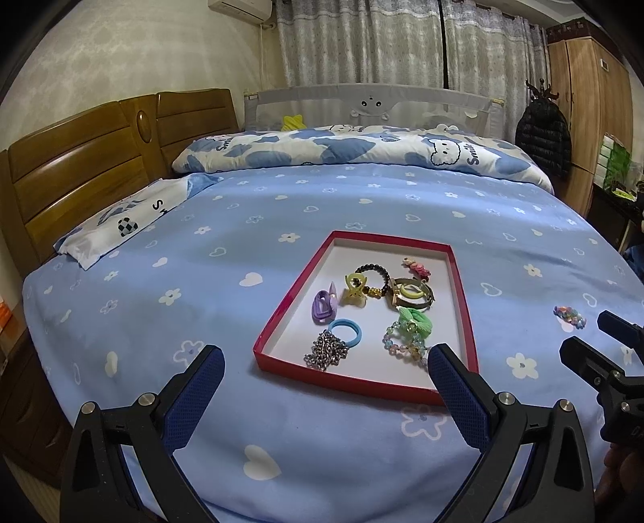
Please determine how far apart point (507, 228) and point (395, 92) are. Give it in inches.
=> 53 inches
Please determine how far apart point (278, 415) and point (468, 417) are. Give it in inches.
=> 7 inches
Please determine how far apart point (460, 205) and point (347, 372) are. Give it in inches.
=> 23 inches
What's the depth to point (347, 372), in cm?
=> 23 centimetres
